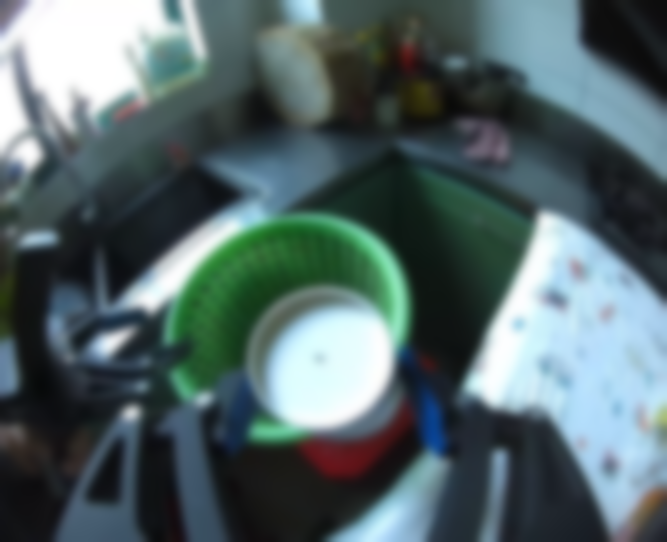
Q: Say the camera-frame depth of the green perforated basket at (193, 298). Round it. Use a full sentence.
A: The camera is separated from the green perforated basket at (193, 298) by 12 inches.
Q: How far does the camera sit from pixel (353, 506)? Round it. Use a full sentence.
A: The distance between the lens and pixel (353, 506) is 24 inches.
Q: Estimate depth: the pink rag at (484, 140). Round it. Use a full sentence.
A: In camera coordinates, the pink rag at (484, 140) has a depth of 17 inches.
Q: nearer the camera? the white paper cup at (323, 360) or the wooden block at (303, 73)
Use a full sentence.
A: In the depth comparison of the white paper cup at (323, 360) and the wooden block at (303, 73), the closer one is the white paper cup.
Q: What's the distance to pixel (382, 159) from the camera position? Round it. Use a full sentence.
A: The photo places pixel (382, 159) at a depth of 20 inches.
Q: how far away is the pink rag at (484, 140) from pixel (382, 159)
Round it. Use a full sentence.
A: Measured point to point, pixel (382, 159) and the pink rag at (484, 140) are 9 inches apart.
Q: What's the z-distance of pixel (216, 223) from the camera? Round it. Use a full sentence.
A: The z-distance from the camera to pixel (216, 223) is 16 inches.
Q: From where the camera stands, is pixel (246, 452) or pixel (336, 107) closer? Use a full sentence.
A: Of pixel (246, 452) and pixel (336, 107), the one in front from the camera's view is pixel (336, 107).
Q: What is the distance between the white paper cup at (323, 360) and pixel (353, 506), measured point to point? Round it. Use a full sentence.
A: The distance of the white paper cup at (323, 360) from pixel (353, 506) is about 36 inches.
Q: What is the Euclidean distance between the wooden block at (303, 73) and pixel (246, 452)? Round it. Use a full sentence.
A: The straight-line distance between the wooden block at (303, 73) and pixel (246, 452) is 46 inches.
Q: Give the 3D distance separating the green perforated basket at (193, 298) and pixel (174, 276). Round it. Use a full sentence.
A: Taking depth into account, the green perforated basket at (193, 298) and pixel (174, 276) are 3 inches apart.
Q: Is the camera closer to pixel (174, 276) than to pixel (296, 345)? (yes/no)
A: no
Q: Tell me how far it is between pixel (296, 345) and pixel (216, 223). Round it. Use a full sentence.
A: The Euclidean distance from pixel (296, 345) to pixel (216, 223) measures 15 inches.
